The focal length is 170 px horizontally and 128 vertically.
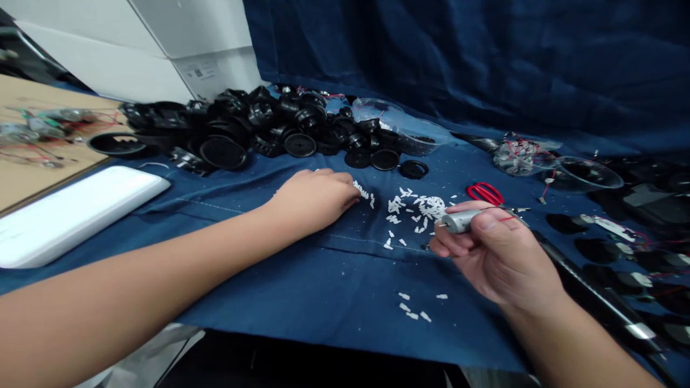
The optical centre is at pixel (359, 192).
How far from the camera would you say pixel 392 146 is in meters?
0.401

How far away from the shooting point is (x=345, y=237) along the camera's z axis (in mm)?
249

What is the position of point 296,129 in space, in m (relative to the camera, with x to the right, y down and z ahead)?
(-0.114, -0.150, 0.306)

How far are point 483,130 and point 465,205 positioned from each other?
480 mm

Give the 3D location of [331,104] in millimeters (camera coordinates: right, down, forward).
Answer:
(-84, -355, 515)

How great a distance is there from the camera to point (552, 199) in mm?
426

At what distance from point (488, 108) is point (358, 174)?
1.294 ft

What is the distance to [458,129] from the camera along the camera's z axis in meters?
0.497

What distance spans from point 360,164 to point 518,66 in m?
0.385

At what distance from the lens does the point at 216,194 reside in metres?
0.244

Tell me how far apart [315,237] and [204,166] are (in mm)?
215

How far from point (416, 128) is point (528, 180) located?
0.368 meters

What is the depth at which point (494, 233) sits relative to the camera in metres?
0.134

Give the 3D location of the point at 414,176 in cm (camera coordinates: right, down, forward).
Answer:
(11.9, -4.5, 36.3)

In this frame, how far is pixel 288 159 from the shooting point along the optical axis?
0.332 m

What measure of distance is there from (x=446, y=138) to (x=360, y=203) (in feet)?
1.390

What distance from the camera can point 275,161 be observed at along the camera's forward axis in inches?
12.80

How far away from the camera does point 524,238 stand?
158mm
